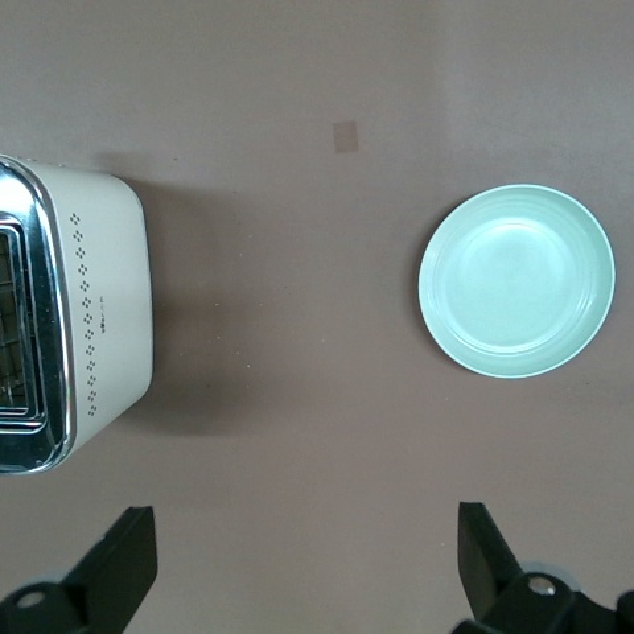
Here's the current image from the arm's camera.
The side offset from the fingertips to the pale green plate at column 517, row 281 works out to 19.3 centimetres right.
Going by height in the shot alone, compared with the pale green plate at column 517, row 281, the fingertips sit lower.
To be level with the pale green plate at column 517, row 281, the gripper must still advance 37.9 centimetres.
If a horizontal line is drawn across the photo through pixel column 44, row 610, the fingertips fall above it.
